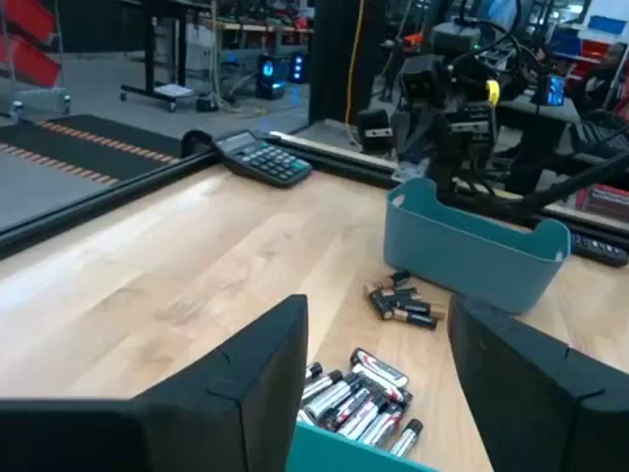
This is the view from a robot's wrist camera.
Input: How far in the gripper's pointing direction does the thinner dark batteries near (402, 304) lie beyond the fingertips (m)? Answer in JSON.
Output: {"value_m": 0.280}
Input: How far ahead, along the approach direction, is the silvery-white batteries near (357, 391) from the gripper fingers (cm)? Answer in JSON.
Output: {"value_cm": 16.0}
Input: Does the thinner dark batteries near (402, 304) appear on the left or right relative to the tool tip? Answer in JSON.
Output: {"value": "right"}
